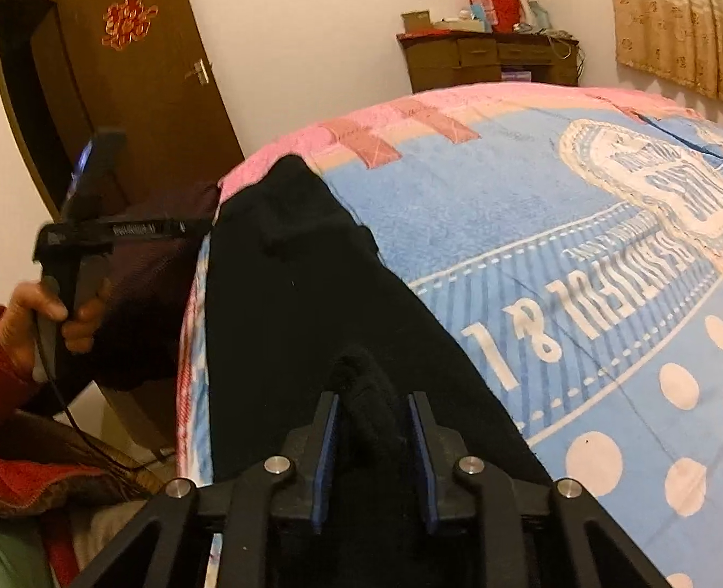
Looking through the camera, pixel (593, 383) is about 13 centimetres away.
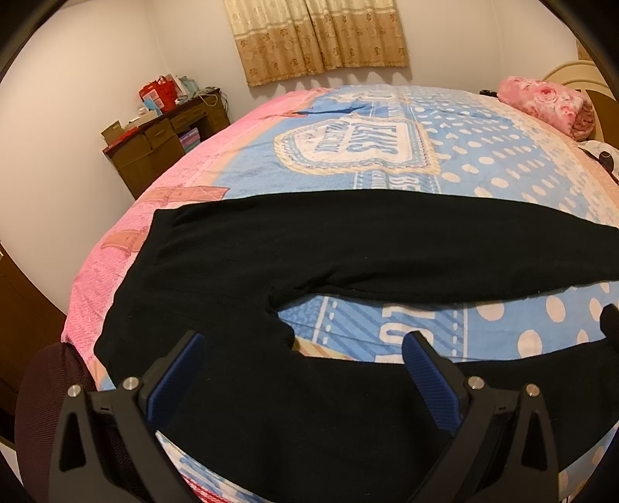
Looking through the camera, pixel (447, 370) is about 7 centimetres away.
